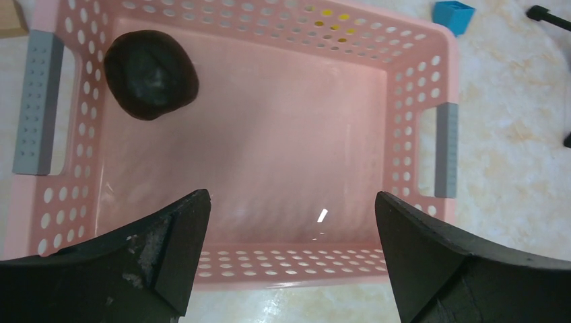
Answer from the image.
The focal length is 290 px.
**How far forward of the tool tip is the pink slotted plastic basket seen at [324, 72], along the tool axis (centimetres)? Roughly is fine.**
18

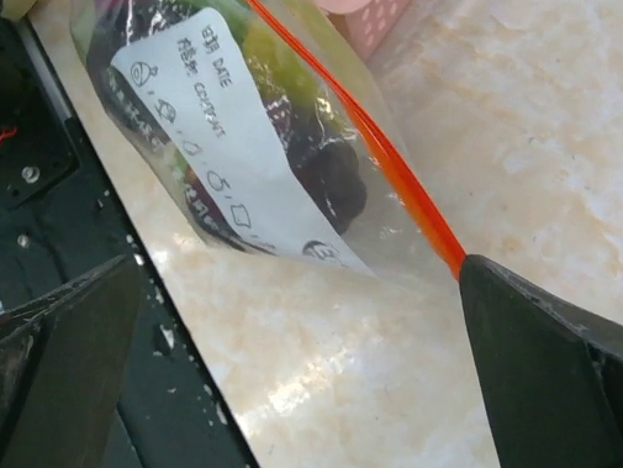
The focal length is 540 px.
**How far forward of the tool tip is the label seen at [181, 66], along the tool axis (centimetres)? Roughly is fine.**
10

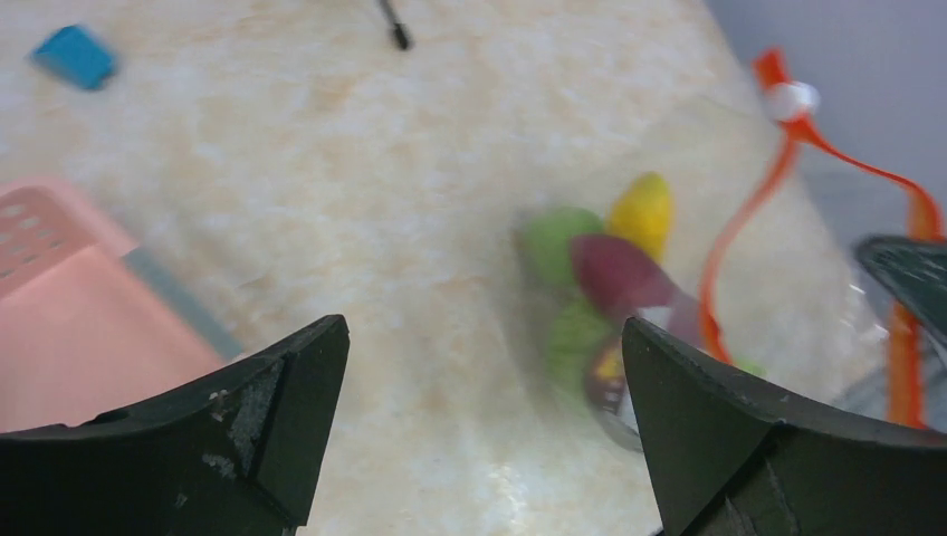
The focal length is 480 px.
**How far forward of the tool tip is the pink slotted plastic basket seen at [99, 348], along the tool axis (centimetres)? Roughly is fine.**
8

